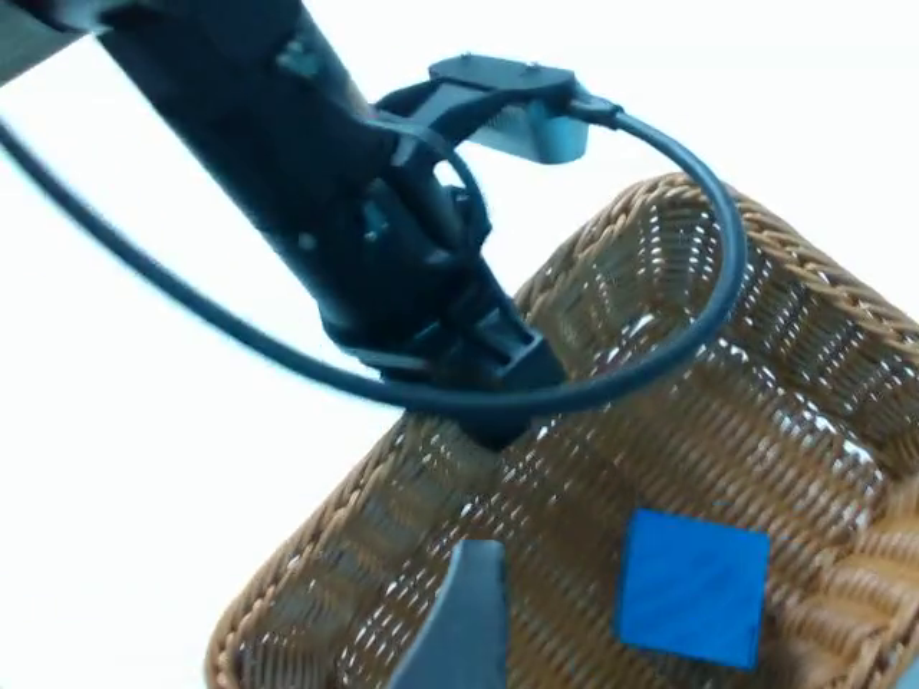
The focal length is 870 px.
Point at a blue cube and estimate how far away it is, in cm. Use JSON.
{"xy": [694, 574], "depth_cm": 32.0}
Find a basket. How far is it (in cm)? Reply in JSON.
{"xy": [783, 437], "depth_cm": 41.0}
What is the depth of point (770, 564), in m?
0.385
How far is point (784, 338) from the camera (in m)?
0.402
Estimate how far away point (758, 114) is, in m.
0.558
